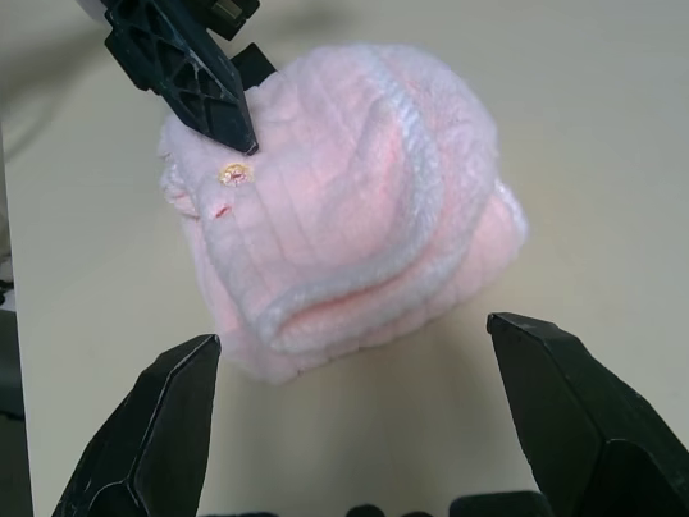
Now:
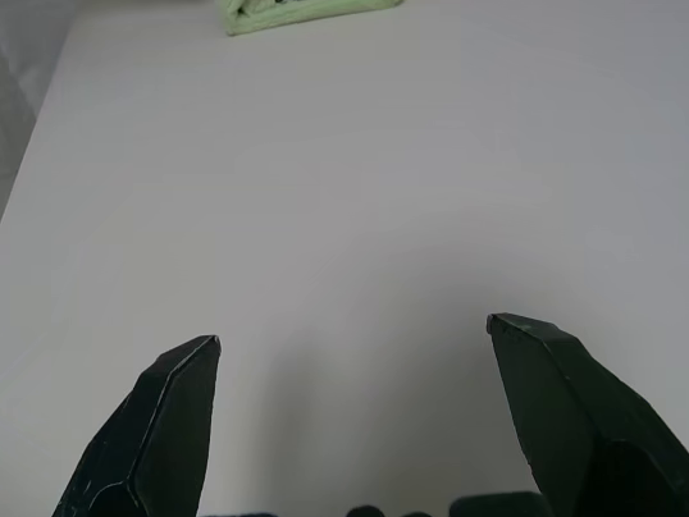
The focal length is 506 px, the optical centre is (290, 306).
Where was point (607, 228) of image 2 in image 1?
[505, 66]
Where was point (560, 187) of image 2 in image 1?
[466, 46]
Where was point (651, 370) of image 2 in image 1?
[553, 143]
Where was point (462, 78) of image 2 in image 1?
out of view
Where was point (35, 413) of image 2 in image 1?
[126, 258]
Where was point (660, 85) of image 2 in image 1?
out of view
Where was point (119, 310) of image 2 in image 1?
[162, 182]
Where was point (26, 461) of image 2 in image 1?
[134, 286]
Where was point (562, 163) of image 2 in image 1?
[463, 30]
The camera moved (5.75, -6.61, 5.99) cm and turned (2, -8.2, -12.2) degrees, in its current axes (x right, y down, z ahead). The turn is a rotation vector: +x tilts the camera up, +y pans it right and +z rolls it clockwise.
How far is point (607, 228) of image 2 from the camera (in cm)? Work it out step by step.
Same point in image 1: (505, 66)
Lens distortion: small
Without the rotation = (505, 66) rotated by (-2, 8.2, 12.2) degrees = (641, 130)
Disparity in y = 130 - 228 = -98 px
Pixels from centre = 130 - 306 = -176 px
Depth = (focal length * move down - pixels from centre * move ahead) / disparity = (506 * (-6.61) - (-176) * 5.99) / (-98) = (-3344.66 - (-1054.24)) / (-98) = -2290.42 / (-98) = 23.4 cm
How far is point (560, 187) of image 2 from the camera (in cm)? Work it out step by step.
Same point in image 1: (466, 46)
Lens distortion: small
Without the rotation = (466, 46) rotated by (-2, 8.2, 12.2) degrees = (601, 103)
Disparity in y = 103 - 187 = -84 px
Pixels from centre = 103 - 306 = -203 px
Depth = (focal length * move down - pixels from centre * move ahead) / disparity = (506 * (-6.61) - (-203) * 5.99) / (-84) = (-3344.66 - (-1215.97)) / (-84) = -2128.69 / (-84) = 25.3 cm
